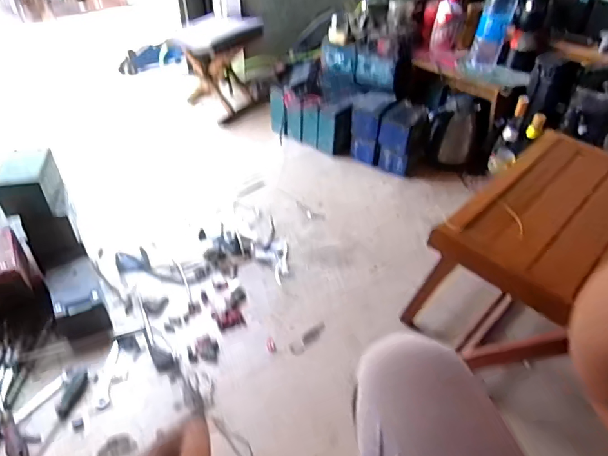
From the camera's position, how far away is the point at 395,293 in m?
1.119

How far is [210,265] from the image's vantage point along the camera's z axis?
1156 millimetres

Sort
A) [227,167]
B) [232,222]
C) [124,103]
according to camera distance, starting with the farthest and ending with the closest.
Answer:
[124,103], [227,167], [232,222]

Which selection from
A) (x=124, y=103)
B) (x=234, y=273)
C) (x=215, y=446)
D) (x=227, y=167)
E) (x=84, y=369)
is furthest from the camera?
(x=124, y=103)

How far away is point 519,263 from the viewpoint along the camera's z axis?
2.375 feet

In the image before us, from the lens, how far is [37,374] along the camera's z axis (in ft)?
2.956

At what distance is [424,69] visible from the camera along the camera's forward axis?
1.505 meters

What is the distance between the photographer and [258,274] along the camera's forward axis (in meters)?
1.138

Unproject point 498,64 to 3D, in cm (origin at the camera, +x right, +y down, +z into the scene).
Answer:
(61.5, -51.1, 145.3)

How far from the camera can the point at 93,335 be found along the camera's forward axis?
38.88 inches

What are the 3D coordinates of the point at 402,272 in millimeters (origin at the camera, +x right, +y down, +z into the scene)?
(259, 120, 1179)

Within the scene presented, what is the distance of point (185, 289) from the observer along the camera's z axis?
109.4 centimetres

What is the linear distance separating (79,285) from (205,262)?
0.302 meters

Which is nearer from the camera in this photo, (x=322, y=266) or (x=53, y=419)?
(x=53, y=419)

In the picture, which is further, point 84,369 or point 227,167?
point 227,167

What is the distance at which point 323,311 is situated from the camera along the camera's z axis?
1062mm

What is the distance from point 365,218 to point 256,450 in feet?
2.431

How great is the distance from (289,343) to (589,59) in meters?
1.202

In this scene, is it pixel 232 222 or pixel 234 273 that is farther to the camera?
pixel 232 222

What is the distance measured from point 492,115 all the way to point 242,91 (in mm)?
952

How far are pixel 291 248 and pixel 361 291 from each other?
0.783 feet

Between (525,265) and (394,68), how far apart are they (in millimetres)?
1009

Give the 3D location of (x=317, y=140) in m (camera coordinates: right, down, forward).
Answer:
(0.047, -0.300, 1.589)
